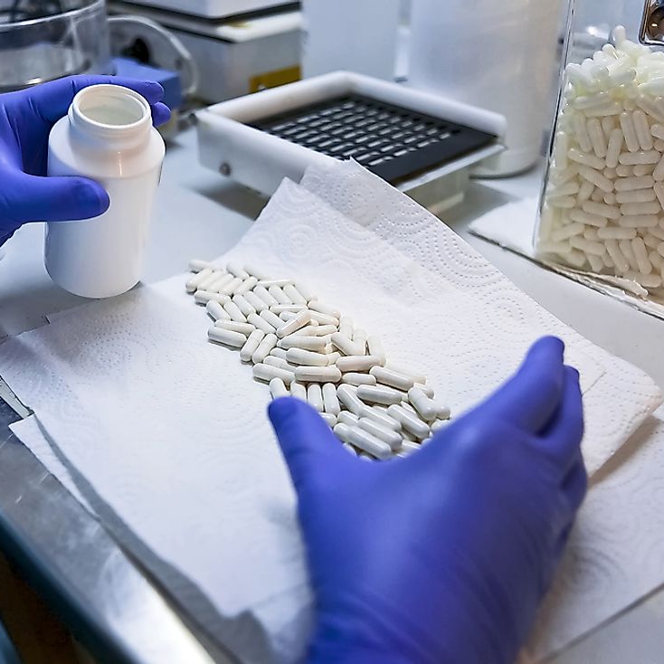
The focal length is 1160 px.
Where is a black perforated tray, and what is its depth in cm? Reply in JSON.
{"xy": [376, 135], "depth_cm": 75.2}
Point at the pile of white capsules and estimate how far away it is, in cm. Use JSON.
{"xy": [318, 358], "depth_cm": 58.8}
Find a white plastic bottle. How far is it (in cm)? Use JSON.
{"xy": [127, 180], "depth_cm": 57.9}
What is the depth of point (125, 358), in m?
0.595
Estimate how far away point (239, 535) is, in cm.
50.2
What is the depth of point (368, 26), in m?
0.844
